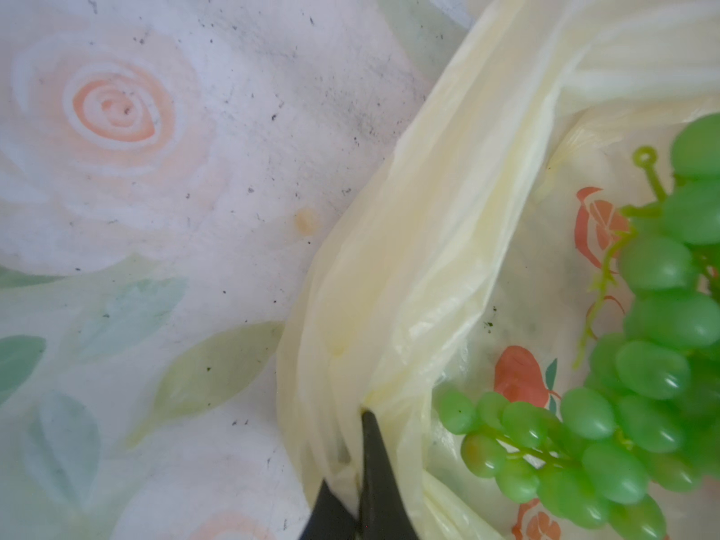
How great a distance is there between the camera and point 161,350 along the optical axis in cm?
11.8

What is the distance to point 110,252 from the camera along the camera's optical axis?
11.3cm

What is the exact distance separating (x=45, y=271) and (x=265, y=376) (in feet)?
0.279

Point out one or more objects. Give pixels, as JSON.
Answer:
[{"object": "plastic bag", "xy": [429, 235]}]

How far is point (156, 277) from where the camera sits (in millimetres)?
119

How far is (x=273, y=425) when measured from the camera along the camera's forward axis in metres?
0.132

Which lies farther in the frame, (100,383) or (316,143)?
(316,143)

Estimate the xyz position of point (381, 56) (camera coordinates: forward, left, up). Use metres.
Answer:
(0.168, -0.012, 0.113)

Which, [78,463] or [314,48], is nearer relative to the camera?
[78,463]

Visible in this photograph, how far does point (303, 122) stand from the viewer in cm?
14.7

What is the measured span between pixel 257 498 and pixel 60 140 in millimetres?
150

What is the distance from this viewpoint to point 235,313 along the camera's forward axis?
0.129 metres

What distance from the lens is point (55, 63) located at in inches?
4.32

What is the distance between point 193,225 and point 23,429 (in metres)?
0.082

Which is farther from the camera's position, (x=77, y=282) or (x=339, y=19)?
(x=339, y=19)

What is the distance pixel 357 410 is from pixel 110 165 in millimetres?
124

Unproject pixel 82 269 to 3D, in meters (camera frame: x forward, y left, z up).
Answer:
(0.110, 0.101, 0.000)

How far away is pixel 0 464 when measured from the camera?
3.90 inches
